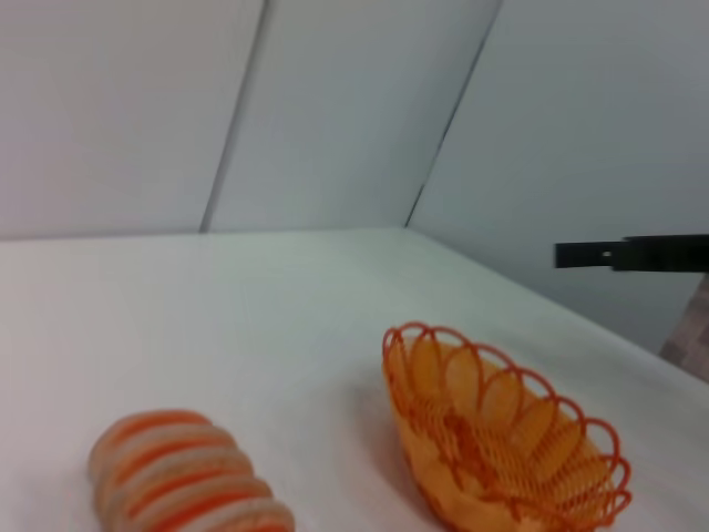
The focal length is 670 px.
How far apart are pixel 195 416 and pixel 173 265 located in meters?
0.26

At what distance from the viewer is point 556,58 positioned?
84.3 cm

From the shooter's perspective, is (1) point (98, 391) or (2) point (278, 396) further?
(2) point (278, 396)

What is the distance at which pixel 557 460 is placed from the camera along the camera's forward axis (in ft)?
1.32

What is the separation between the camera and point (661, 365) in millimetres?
777

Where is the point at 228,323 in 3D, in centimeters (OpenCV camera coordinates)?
(-8.1, 3.7, 46.2)

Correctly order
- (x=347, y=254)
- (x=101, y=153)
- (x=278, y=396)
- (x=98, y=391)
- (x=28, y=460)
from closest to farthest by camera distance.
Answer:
(x=28, y=460), (x=98, y=391), (x=278, y=396), (x=101, y=153), (x=347, y=254)

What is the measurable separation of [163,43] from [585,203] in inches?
22.87

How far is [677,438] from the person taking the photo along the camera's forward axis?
57.7 centimetres

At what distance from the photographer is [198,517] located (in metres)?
0.23

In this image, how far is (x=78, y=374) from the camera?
0.35 m

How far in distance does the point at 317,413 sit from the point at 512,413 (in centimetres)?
13.2

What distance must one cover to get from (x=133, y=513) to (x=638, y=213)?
75.2 cm

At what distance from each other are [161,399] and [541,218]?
65.1cm

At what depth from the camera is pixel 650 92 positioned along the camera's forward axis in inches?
31.58

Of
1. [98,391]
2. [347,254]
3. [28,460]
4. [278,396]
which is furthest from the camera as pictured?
[347,254]

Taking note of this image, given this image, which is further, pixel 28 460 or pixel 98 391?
pixel 98 391

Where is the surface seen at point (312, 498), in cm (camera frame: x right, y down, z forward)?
(-1.6, 10.9, 32.4)

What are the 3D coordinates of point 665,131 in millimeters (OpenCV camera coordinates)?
(375, -163, 804)

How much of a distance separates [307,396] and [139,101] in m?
0.24

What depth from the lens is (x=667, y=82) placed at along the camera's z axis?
79.3cm

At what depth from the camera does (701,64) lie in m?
0.78

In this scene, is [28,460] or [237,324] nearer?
[28,460]
